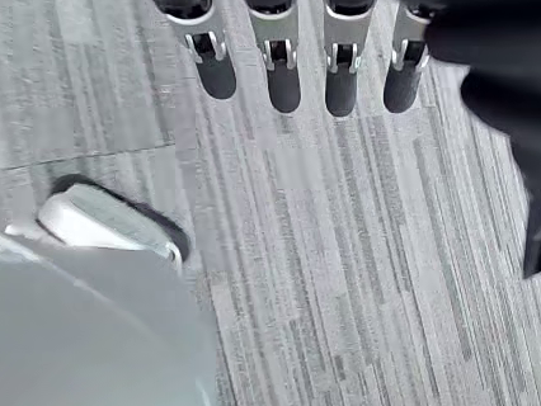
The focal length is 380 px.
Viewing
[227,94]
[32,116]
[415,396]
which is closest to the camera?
[227,94]

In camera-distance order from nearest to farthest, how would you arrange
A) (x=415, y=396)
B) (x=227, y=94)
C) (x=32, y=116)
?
(x=227, y=94) → (x=32, y=116) → (x=415, y=396)

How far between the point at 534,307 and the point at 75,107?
117.2 centimetres

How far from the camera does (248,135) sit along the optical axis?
64.9 centimetres

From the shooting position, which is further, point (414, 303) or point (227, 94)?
point (414, 303)

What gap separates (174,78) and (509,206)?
92.7 centimetres

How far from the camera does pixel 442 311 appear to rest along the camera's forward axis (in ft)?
2.725

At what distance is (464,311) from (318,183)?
49.5cm

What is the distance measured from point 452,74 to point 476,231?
41.1 cm

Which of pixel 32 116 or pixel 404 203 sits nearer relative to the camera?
pixel 32 116

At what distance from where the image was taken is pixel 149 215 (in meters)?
0.573

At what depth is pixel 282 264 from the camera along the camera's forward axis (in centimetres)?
66.2

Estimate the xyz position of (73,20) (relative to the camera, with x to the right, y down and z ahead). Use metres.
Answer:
(-0.260, -0.245, 0.547)

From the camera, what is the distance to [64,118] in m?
0.537

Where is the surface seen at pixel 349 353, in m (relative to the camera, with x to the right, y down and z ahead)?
(0.148, 0.276, 0.710)

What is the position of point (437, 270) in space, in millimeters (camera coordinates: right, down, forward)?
(378, 155, 835)

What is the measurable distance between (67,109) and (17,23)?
0.390 feet

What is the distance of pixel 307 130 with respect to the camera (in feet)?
2.305

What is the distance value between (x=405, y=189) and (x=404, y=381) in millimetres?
390

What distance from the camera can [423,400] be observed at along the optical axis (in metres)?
0.783

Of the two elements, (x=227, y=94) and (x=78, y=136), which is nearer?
(x=227, y=94)

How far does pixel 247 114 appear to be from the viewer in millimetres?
650

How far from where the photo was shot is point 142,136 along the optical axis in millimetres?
575
